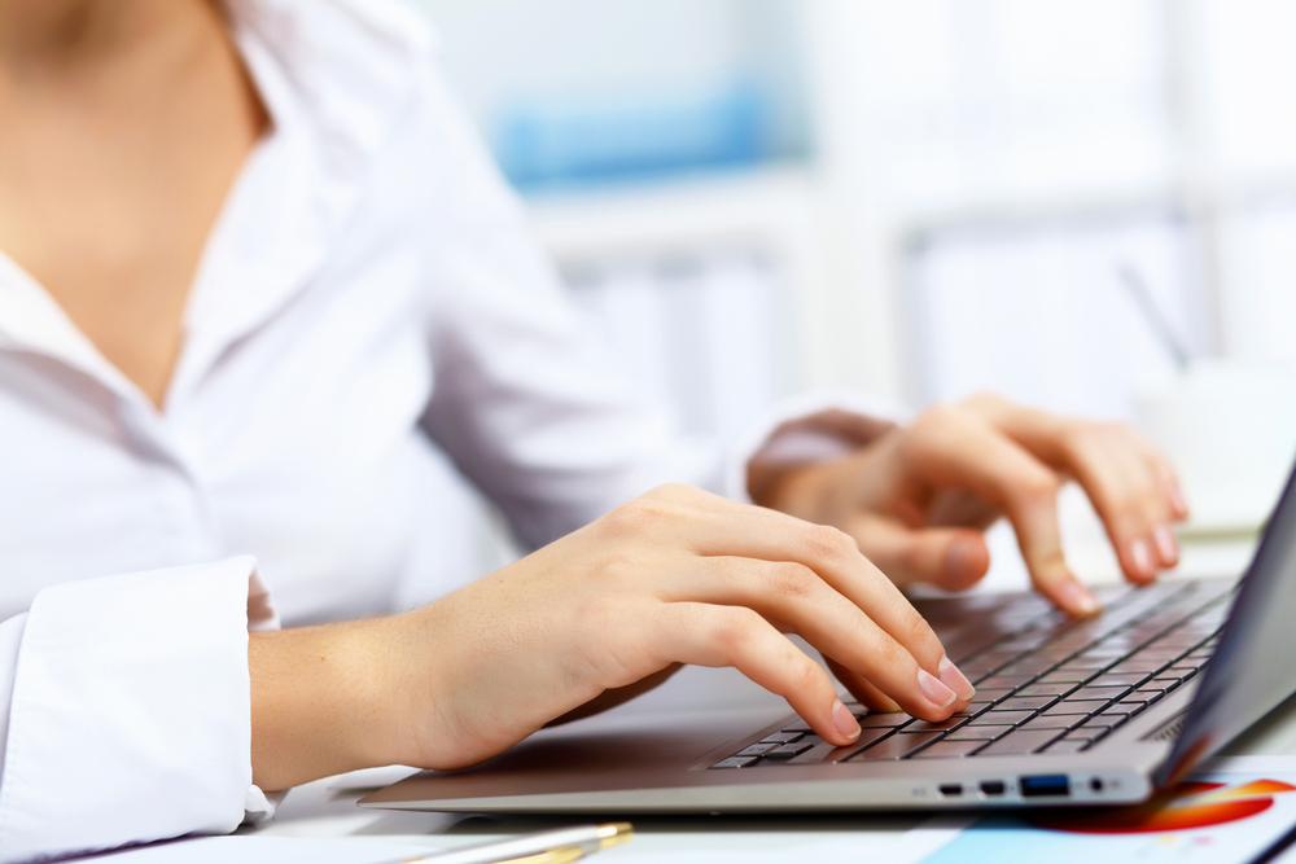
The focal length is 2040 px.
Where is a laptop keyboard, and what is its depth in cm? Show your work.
Position in the image: (1038, 685)
Opposite edges: (712, 767), (1221, 623)
Apparent size = √((1221 − 712)² + (767 − 623)²) = 529 px
Real size ≈ 14.2 cm
Depth = focal length × real size / apparent size = 2040 × 14.2 / 529 = 54.8 cm
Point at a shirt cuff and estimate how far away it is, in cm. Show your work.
Position in the image: (810, 433)
Opposite edges: (725, 465), (897, 402)
Apparent size = √((897 − 725)² + (465 − 402)²) = 183 px
Real size ≈ 7.6 cm
Depth = focal length × real size / apparent size = 2040 × 7.6 / 183 = 84.7 cm
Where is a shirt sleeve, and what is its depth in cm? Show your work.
Position in the image: (528, 360)
Opposite edges: (430, 69), (598, 512)
Apparent size = √((598 − 430)² + (512 − 69)²) = 474 px
Real size ≈ 20.4 cm
Depth = focal length × real size / apparent size = 2040 × 20.4 / 474 = 87.8 cm
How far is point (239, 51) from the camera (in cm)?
78.3
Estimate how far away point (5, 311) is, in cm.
65.3
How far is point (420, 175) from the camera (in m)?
0.824
